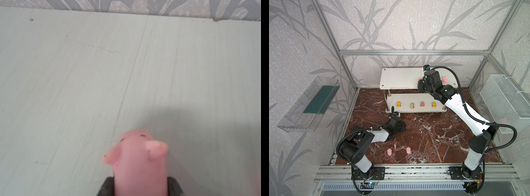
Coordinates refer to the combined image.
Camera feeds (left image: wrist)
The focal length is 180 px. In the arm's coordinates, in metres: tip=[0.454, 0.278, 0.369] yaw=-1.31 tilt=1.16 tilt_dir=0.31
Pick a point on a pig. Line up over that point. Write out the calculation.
Pig: at (138, 192)
Going straight down, the gripper lands at: (136, 185)
Gap right in the picture ≈ 0.004 m
Gap up in the picture ≈ -0.006 m
Picture right, in the arm's axes = (cos(yaw), sin(yaw)) = (cos(-1.31), sin(-1.31)) = (0.258, -0.966)
Picture up, in the arm's axes = (-sin(yaw), cos(yaw)) = (0.966, 0.258)
Move = gap right * picture right + gap up * picture up = 0.004 * (0.258, -0.966) + (-0.006) * (0.966, 0.258) = (-0.005, -0.005) m
Goal = tip + move = (0.454, 0.278) + (-0.005, -0.005) = (0.449, 0.273) m
Distance to move = sqrt((-0.005)^2 + (-0.005)^2) = 0.007 m
Already lined up (within 0.02 m)? 0.007 < 0.02, so yes
